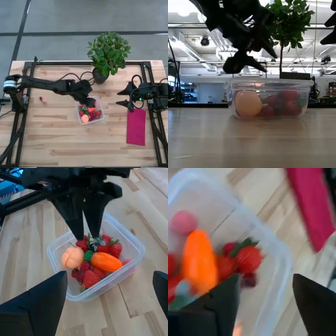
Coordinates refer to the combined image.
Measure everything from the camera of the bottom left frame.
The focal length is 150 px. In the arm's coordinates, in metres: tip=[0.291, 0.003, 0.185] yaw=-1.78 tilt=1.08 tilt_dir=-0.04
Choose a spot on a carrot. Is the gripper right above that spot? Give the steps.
Carrot: pixel (106, 261)
Going straight down, the gripper lands at: (141, 334)
Error right in the picture ≈ -0.045 m
Error up in the picture ≈ 0.132 m
Picture right, in the arm's axes = (cos(yaw), sin(yaw)) = (cos(-1.78), sin(-1.78)) = (-0.208, -0.978)
Picture up, in the arm's axes = (-sin(yaw), cos(yaw)) = (0.978, -0.208)
Move = error right × picture right + error up × picture up = -0.045 × (-0.208, -0.978) + 0.132 × (0.978, -0.208) = (0.138, 0.017) m
Target = tip + move = (0.291, 0.003) + (0.138, 0.017) = (0.429, 0.020) m
Distance to move = √(0.138² + 0.017²) = 0.139 m
Lined up (within 0.02 m)? 0.139 ≥ 0.02, so no
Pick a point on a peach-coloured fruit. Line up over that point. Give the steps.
Peach-coloured fruit: pixel (72, 256)
Going straight down, the gripper lands at: (141, 334)
Error right in the picture ≈ -0.122 m
Error up in the picture ≈ 0.154 m
Picture right, in the arm's axes = (cos(yaw), sin(yaw)) = (cos(-1.78), sin(-1.78)) = (-0.208, -0.978)
Picture up, in the arm's axes = (-sin(yaw), cos(yaw)) = (0.978, -0.208)
Move = error right × picture right + error up × picture up = -0.122 × (-0.208, -0.978) + 0.154 × (0.978, -0.208) = (0.176, 0.087) m
Target = tip + move = (0.291, 0.003) + (0.176, 0.087) = (0.467, 0.090) m
Distance to move = √(0.176² + 0.087²) = 0.196 m
Already lined up (within 0.02 m)? 0.196 ≥ 0.02, so no
